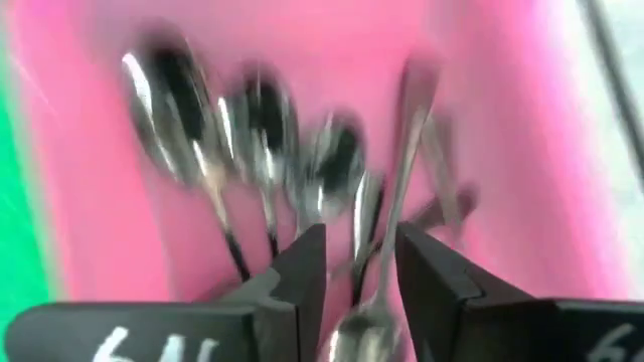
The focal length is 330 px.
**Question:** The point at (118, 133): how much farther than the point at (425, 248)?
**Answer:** 0.077 m.

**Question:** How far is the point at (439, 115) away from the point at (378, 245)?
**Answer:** 0.086 m.

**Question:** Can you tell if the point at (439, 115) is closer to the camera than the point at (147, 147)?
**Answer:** No.

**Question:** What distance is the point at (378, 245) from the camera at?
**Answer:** 0.180 m.

